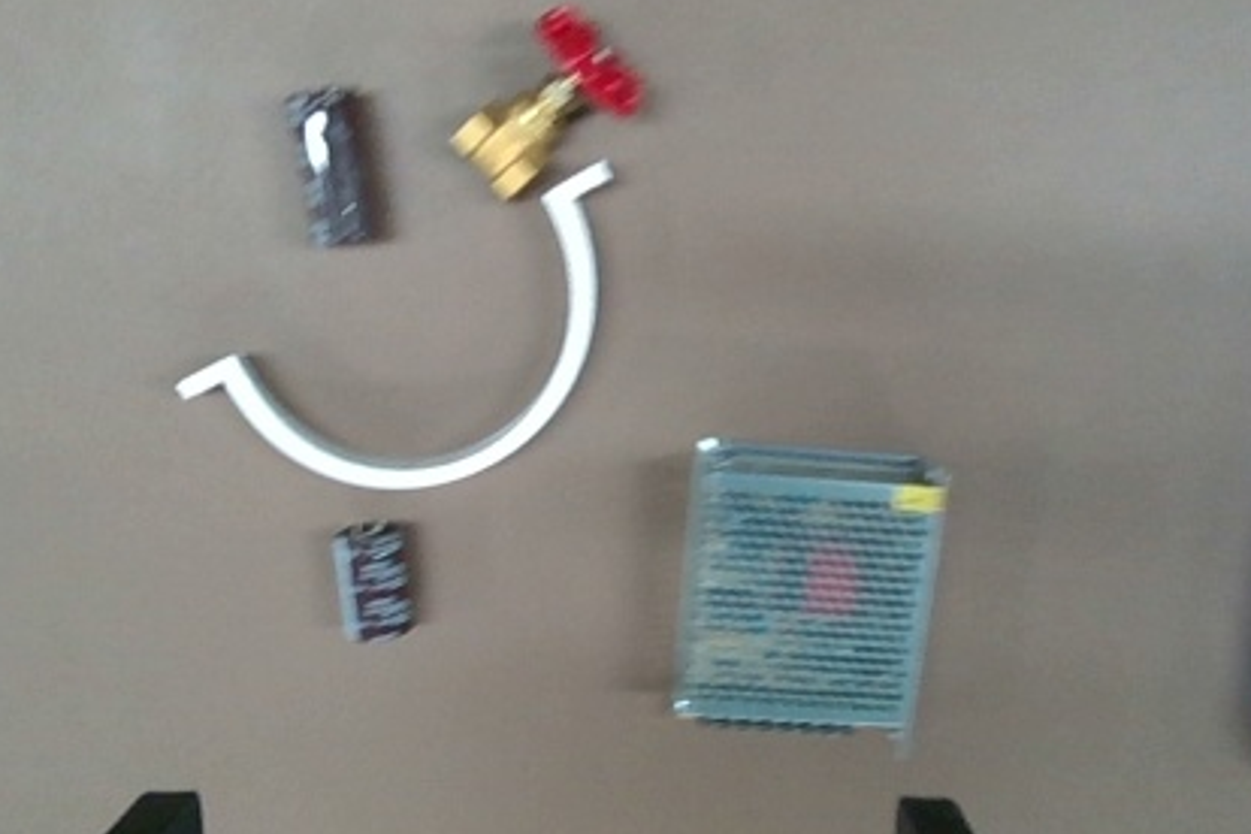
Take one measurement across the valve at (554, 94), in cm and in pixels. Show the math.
True size: about 7.2 cm
Edge pixels: (476, 168), (606, 47)
Size in pixels = sqrt((606 - 476)^2 + (168 - 47)^2) = 178 px
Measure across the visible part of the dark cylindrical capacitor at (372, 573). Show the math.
True size: about 5.0 cm
Edge pixels: (369, 523), (378, 638)
Size in pixels = sqrt((378 - 369)^2 + (638 - 523)^2) = 115 px
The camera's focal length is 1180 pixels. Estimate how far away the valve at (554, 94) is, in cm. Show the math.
Distance from the camera = focal length * true size / size in pixels = 1180 * 7.2 / 178 = 47.7 cm
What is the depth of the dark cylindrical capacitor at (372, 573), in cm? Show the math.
Distance from the camera = focal length * true size / size in pixels = 1180 * 5.0 / 115 = 51.3 cm
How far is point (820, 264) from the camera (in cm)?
50.9
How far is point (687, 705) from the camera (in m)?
0.518
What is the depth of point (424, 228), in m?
0.499
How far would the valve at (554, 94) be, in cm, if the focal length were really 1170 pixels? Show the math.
Distance from the camera = focal length * true size / size in pixels = 1170 * 7.2 / 178 = 47.3 cm
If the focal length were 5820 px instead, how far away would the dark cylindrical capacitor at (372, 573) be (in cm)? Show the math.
Distance from the camera = focal length * true size / size in pixels = 5820 * 5.0 / 115 = 253.0 cm
